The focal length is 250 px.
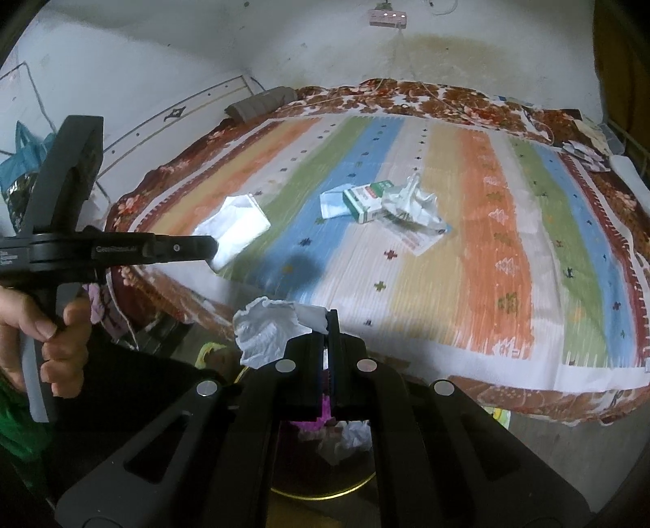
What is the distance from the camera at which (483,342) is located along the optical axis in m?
0.26

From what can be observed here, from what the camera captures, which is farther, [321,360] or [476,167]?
[476,167]

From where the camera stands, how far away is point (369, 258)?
1.212ft

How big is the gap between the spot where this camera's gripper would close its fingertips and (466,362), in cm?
24.3

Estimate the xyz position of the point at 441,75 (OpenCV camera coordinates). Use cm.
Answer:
(58.0, -88.5, 87.3)

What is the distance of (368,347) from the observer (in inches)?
12.63

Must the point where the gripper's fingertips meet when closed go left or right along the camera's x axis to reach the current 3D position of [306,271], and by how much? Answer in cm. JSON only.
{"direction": "left", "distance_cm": 2.6}

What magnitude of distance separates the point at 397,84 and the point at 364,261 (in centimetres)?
112.6

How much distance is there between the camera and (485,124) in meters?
0.73

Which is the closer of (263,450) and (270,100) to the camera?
(263,450)

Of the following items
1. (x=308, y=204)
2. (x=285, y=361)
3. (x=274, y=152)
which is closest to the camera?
(x=285, y=361)

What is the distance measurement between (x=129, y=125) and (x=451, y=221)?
51.79 inches

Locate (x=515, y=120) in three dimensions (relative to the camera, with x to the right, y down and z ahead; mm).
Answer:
(810, -573, 691)

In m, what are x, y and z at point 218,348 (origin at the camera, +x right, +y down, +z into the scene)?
(-0.299, 0.264, 0.643)

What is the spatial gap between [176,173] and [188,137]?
374mm

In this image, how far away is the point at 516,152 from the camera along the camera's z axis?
561 millimetres

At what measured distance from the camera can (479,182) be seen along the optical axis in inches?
18.52

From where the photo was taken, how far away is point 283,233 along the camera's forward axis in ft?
1.49

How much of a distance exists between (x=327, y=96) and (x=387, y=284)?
45.80 inches

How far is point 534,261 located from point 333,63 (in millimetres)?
1341

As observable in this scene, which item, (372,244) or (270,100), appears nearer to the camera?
(372,244)

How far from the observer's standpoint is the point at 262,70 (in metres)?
1.23

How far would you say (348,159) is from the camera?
2.033 feet

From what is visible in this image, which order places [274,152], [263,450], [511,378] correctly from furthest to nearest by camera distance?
[274,152] > [511,378] > [263,450]

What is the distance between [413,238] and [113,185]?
115.3 centimetres

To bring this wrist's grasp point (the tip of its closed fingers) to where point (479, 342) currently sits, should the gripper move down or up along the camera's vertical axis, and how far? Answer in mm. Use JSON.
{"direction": "down", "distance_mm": 72}

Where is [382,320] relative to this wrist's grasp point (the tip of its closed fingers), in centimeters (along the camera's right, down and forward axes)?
(7.5, 4.5, 18.0)
